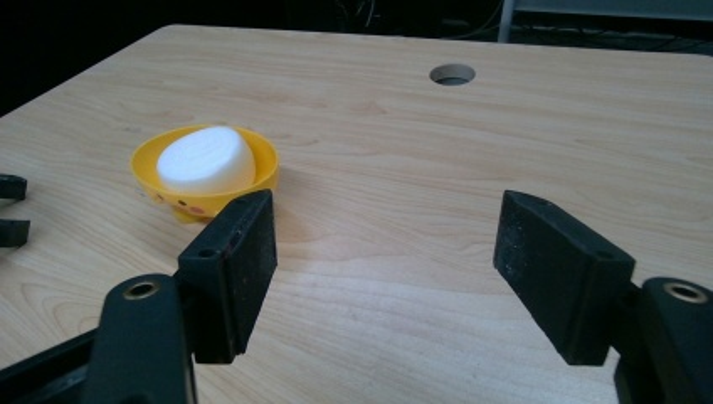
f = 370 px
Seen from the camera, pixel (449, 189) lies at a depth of 286 millimetres.
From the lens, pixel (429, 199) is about 282 millimetres away.
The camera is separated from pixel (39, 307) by 261 millimetres.
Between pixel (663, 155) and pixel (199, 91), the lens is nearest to pixel (663, 155).
